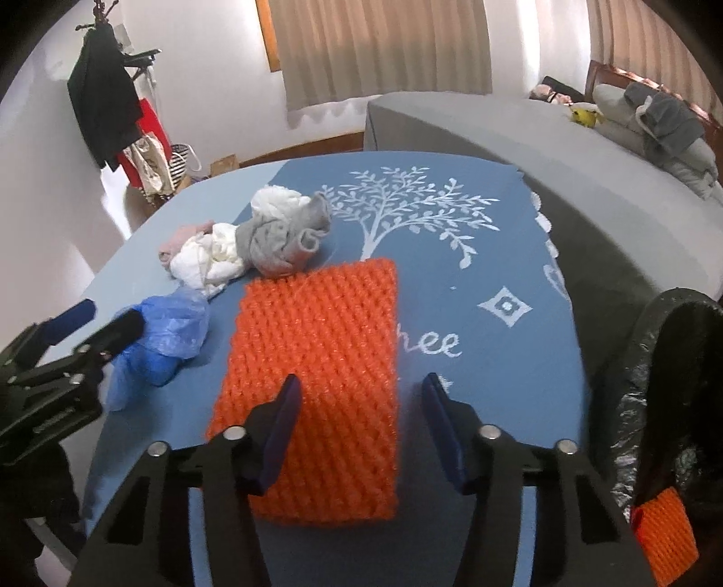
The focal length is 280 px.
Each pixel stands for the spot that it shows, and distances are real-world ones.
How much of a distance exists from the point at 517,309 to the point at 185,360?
8.59 inches

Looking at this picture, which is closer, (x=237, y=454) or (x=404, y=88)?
(x=237, y=454)

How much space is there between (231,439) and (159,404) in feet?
0.390

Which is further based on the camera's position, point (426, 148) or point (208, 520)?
point (426, 148)

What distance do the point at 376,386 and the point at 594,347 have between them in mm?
482

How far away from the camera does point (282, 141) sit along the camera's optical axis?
1.755 metres

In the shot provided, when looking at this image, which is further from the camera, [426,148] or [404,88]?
[404,88]

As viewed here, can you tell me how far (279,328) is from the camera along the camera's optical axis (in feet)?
0.494

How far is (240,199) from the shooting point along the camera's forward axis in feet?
1.056

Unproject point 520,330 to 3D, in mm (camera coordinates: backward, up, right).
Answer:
(-141, -13, 91)

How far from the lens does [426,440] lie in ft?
0.367

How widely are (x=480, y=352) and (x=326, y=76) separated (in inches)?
81.45

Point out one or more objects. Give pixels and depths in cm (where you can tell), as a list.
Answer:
- grey cloth (280, 244): 16.4 cm
- white paper (204, 262): 18.1 cm
- blue plastic bag (167, 334): 13.8 cm
- bin (669, 384)
- orange foam net (316, 375)

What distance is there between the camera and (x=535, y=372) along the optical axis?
12.3 centimetres

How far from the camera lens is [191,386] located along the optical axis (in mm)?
146

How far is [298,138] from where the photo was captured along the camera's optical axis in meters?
1.775

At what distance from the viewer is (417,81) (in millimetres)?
1529

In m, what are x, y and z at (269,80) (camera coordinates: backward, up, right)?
(-1.370, 1.595, -0.651)
